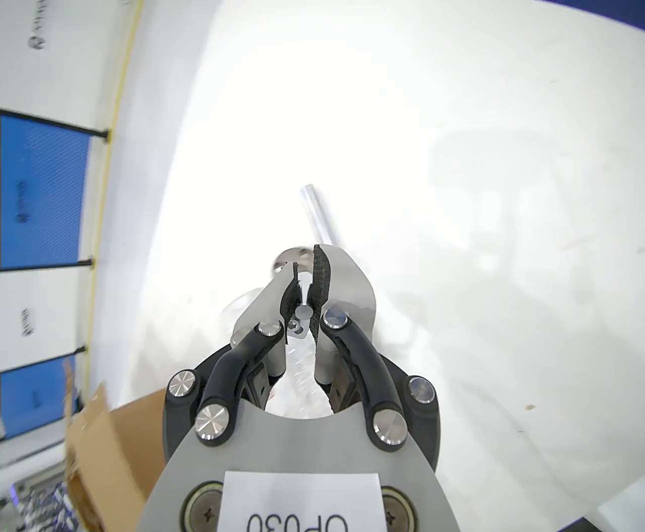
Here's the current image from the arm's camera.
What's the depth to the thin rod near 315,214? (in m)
0.23
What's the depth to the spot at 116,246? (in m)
2.18
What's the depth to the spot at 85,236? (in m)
2.52
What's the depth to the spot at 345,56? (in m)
0.21
